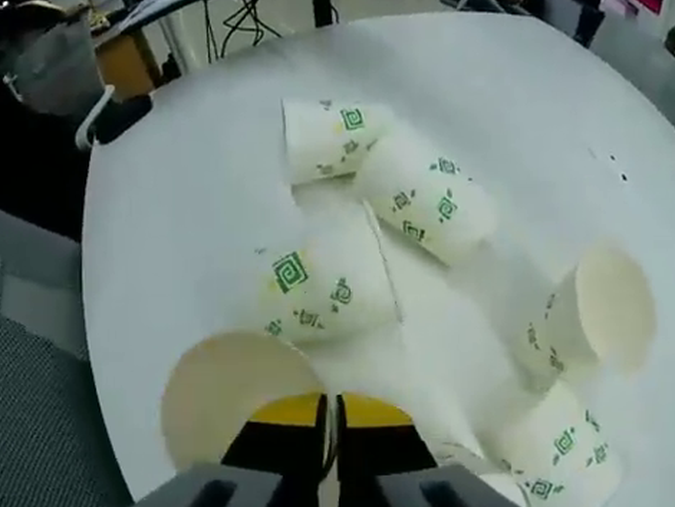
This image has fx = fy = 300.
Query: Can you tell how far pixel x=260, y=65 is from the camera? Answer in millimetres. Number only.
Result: 368
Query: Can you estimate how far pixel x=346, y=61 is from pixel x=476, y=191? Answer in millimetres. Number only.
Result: 306
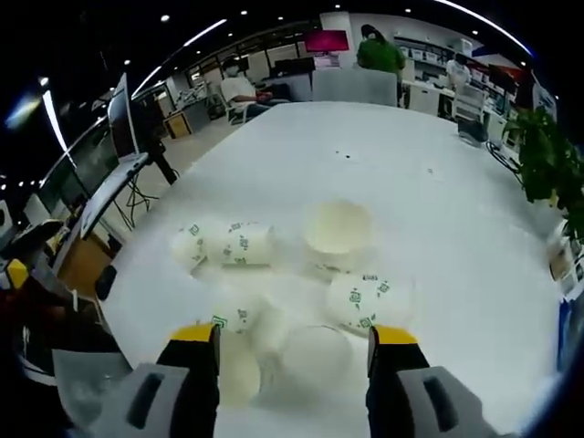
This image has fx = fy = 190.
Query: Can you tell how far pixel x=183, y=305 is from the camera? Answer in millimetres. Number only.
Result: 252
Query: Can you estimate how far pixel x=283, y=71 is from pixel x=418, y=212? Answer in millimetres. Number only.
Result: 4470
